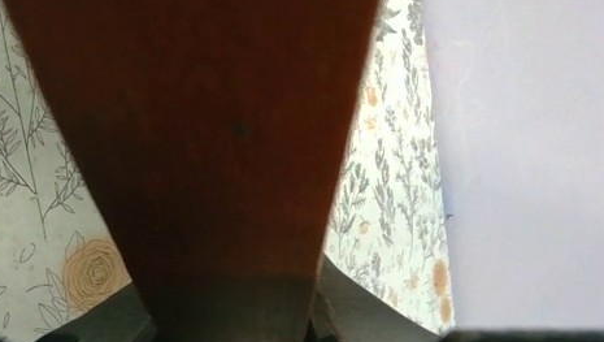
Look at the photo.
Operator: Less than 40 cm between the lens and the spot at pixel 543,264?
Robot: No
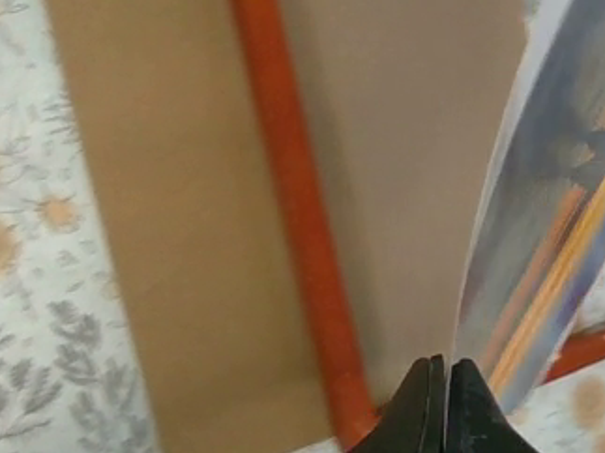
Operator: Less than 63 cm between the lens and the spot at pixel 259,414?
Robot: Yes
